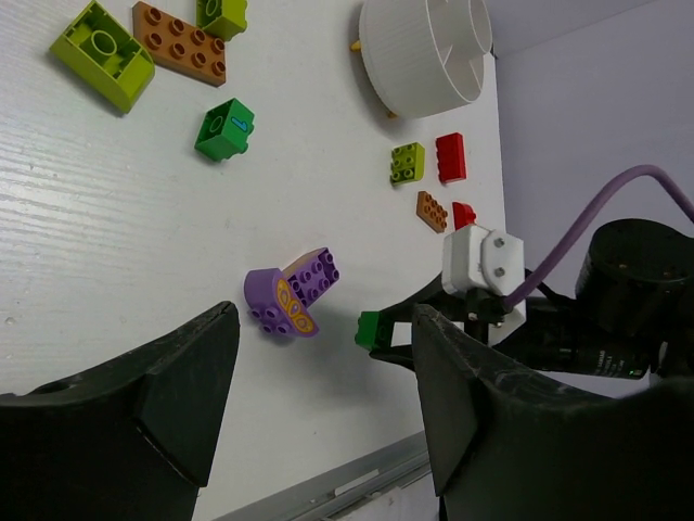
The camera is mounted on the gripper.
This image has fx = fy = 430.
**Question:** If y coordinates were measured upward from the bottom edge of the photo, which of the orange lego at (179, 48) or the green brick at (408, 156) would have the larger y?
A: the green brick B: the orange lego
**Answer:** B

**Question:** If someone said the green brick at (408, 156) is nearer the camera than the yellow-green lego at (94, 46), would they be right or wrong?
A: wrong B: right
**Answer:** A

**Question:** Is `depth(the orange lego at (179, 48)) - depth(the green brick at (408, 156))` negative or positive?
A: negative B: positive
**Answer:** A

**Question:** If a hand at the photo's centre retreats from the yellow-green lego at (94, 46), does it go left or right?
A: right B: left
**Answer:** A

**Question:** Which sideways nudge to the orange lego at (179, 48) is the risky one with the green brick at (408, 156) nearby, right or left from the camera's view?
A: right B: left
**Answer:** A

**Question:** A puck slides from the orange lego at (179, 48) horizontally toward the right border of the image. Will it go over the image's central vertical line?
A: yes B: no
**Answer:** A

